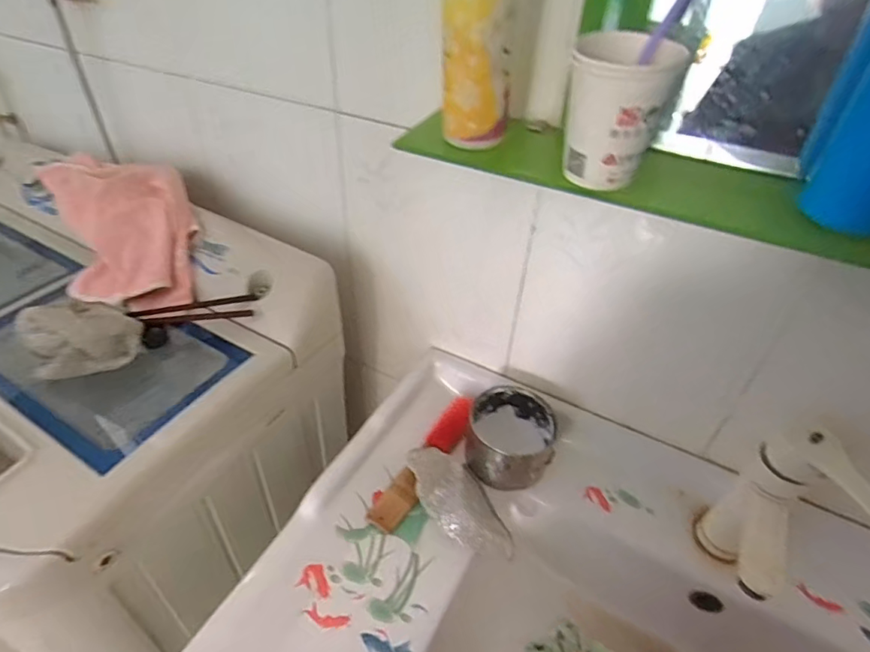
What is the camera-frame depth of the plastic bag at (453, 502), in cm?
54.8
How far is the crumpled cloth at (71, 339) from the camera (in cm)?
52.8
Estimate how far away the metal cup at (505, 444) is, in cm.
59.8
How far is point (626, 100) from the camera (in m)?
0.32
